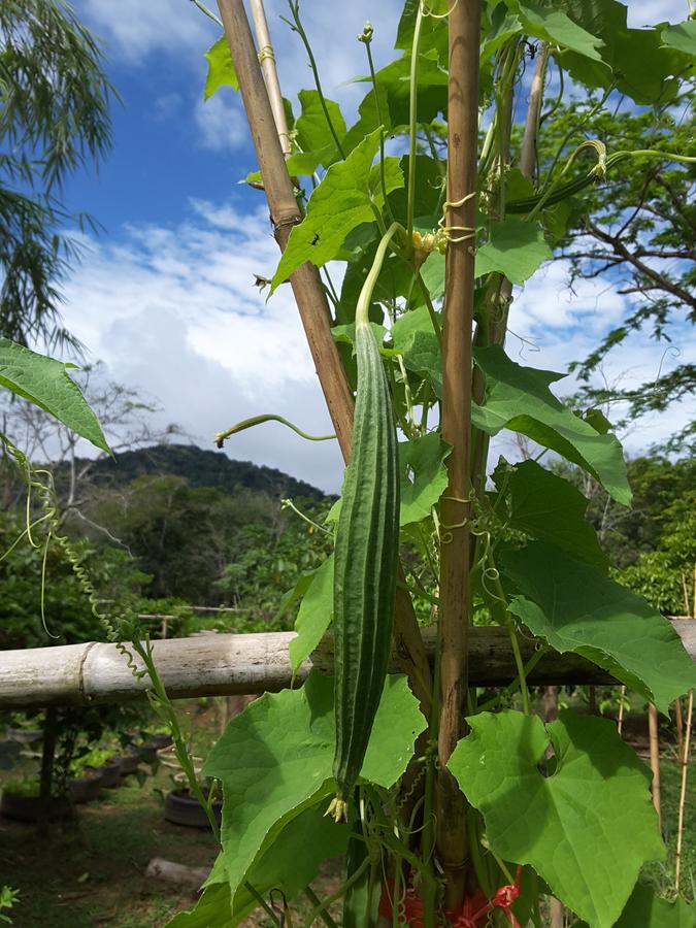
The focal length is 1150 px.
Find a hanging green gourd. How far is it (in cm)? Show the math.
Position in the image: (364, 554)
Opposite edges: (339, 818), (397, 224)
Size in the image = √((397 - 339)² + (818 - 224)²) = 597 px
Actual size ≈ 43.4 cm
Depth = focal length × actual size / size in the image = 1150 × 43.4 / 597 = 83.6 cm
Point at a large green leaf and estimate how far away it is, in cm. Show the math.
Position in the image: (296, 762)
Opposite edges: (224, 812), (407, 686)
Size in the image = √((407 - 224)² + (812 - 686)²) = 222 px
Actual size ≈ 19.4 cm
Depth = focal length × actual size / size in the image = 1150 × 19.4 / 222 = 100.5 cm
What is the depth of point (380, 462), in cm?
83.9
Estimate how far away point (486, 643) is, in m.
1.133
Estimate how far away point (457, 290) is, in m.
0.963
